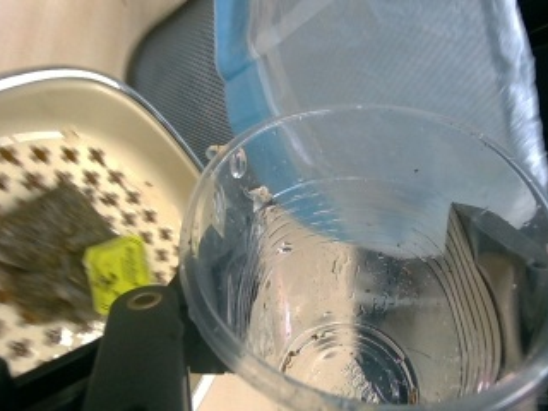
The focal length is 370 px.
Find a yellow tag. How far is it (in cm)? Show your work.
Pixel: (117, 268)
Edges: (89, 282), (150, 263)
Size in the image = sqrt((150 - 89)^2 + (282 - 263)^2) = 64 px
True size: about 3.0 cm
Distance from the camera = focal length * true size / size in the image = 370 * 3.0 / 64 = 17.3 cm
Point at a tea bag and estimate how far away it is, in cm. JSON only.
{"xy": [38, 233], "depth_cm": 14.3}
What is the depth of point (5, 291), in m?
0.133
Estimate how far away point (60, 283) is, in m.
0.147
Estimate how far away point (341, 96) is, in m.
0.173
